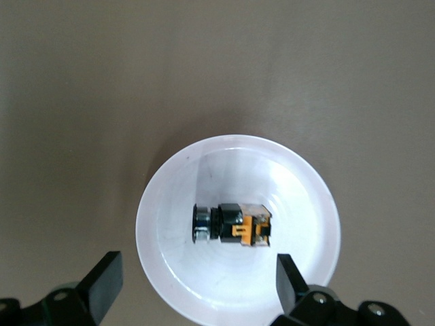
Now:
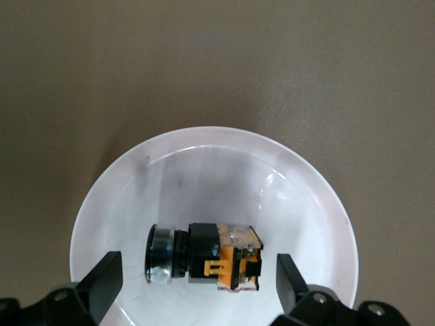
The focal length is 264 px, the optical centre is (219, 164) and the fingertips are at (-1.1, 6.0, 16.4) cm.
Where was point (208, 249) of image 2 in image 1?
[234, 218]
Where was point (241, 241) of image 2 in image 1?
[257, 212]
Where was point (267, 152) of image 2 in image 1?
[273, 151]
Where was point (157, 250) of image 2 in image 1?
[200, 221]
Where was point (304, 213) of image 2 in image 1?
[301, 194]
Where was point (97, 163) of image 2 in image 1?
[150, 162]
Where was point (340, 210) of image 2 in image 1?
[326, 192]
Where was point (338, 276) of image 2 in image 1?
[327, 239]
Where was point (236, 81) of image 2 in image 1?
[248, 101]
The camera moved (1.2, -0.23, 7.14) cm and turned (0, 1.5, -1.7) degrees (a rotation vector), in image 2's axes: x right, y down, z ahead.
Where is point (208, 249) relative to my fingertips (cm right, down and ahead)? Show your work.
In image 1: (234, 218)
Lens distortion: small
Without the rotation = (234, 218) rotated by (0, -1.5, 1.7) degrees = (225, 218)
Shift in y = 218 − 249 = -31 px
Pixels from centre = 218 − 164 = 54 px
Depth = (focal length × move down − pixels from centre × move ahead) ÷ shift = (264 × (-0.23) − 54 × 7.14) ÷ (-31) = (-60.72 − 385.56) ÷ (-31) = -446.28 ÷ (-31) = 14.4 cm
Right of the camera = (x − centre x) × depth ÷ focal length = (208 − 219) × 14.4 ÷ 264 = -0.6 cm
Down from the camera = (y − centre y) × depth ÷ focal length = (249 − 164) × 14.4 ÷ 264 = 4.6 cm
From the fingertips = (right, down, depth) − fingertips = (-0.6, 4.6, 14.4) − (-1.1, 6.0, 16.4) = (0.5, -1.4, -2.0) cm
If I closed now, would that point be between the fingertips? maybe
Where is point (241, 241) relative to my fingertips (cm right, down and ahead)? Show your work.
In image 1: (257, 212)
Lens distortion: small
Without the rotation = (257, 212) rotated by (0, -1.5, 1.7) degrees = (249, 213)
Shift in y = 213 − 241 = -28 px
Pixels from centre = 213 − 164 = 49 px
Depth = (focal length × move down − pixels from centre × move ahead) ÷ shift = (264 × (-0.23) − 49 × 7.14) ÷ (-28) = (-60.72 − 349.86) ÷ (-28) = -410.58 ÷ (-28) = 14.7 cm
Right of the camera = (x − centre x) × depth ÷ focal length = (241 − 219) × 14.7 ÷ 264 = 1.2 cm
Down from the camera = (y − centre y) × depth ÷ focal length = (241 − 164) × 14.7 ÷ 264 = 4.3 cm
From the fingertips = (right, down, depth) − fingertips = (1.2, 4.3, 14.7) − (-1.1, 6.0, 16.4) = (2.3, -1.7, -1.7) cm
If I closed now, would that point be between the fingertips? no
